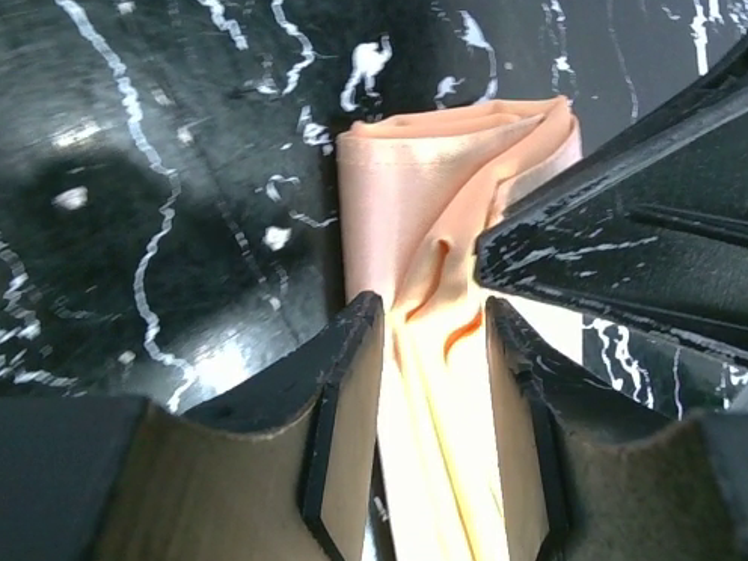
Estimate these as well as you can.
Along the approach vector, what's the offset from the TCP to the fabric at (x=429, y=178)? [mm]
Around 31 millimeters

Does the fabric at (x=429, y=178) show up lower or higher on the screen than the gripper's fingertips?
Higher

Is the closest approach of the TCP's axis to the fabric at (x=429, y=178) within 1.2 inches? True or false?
True

